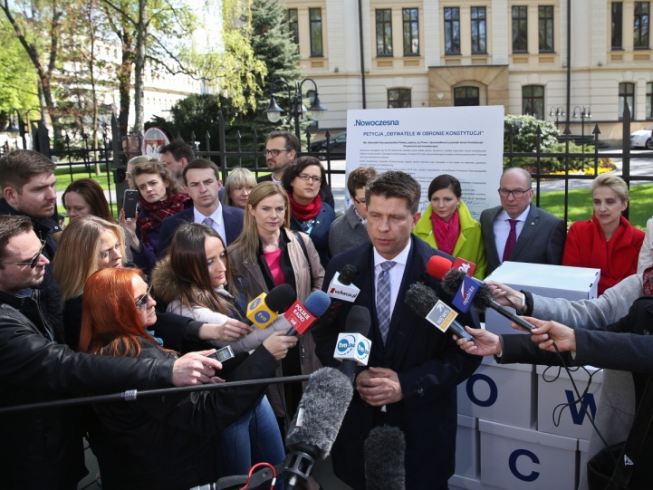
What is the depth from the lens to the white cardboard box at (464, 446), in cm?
369.7
